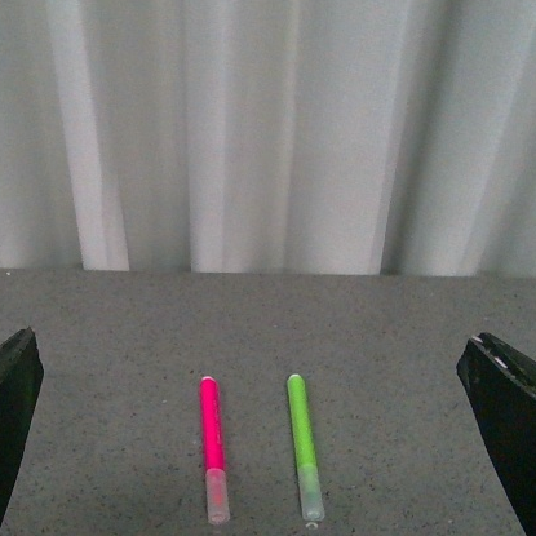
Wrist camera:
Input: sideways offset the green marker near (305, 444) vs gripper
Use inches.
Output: 3.0 inches right.
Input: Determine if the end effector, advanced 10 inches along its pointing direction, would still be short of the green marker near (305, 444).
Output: No.
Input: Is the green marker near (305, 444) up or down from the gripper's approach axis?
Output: Down.
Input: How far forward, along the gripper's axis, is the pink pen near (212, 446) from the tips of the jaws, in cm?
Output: 19.7 centimeters.
